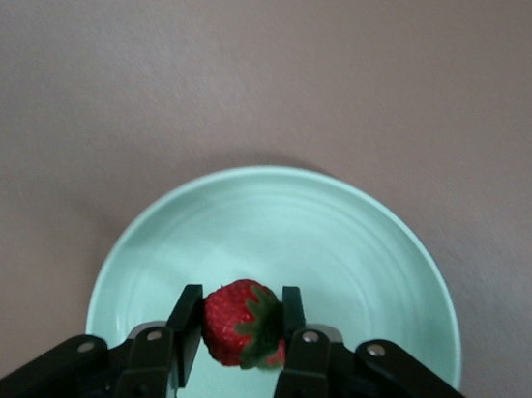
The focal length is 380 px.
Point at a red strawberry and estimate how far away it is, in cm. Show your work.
Pixel: (232, 321)
Endpoints: (243, 279), (243, 368)
Apparent span = 368 − 279 = 89 px
True span ≈ 3.2 cm
Depth = focal length × true span / apparent span = 380 × 3.2 / 89 = 13.7 cm
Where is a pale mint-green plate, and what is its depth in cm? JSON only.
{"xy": [271, 223], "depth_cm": 21.3}
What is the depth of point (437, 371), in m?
0.198
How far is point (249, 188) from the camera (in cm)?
20.3
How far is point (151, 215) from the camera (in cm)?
19.9
